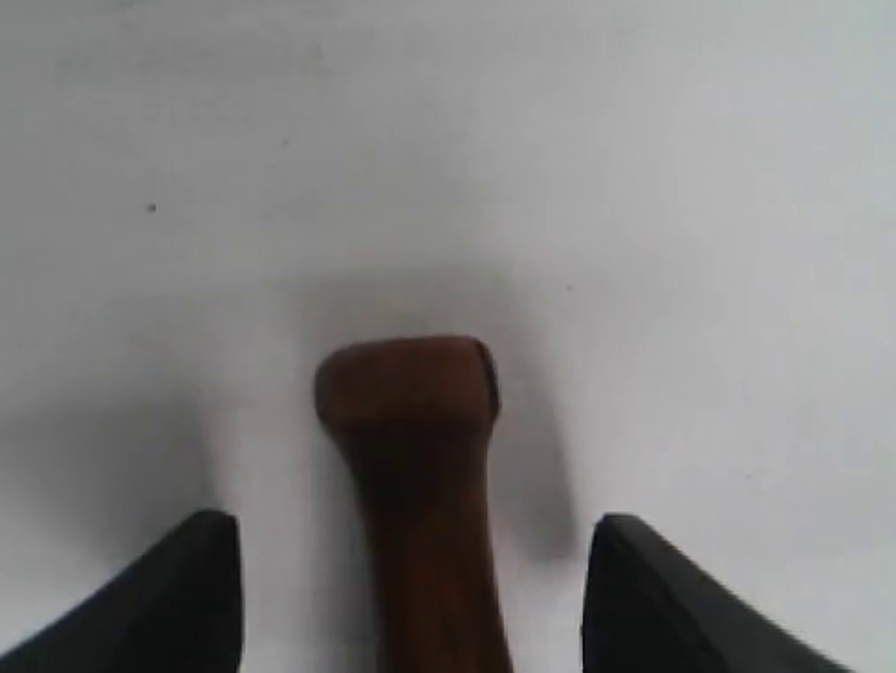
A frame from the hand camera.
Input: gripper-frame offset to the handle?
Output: 0.1 cm left, 2.6 cm up and 1.3 cm forward
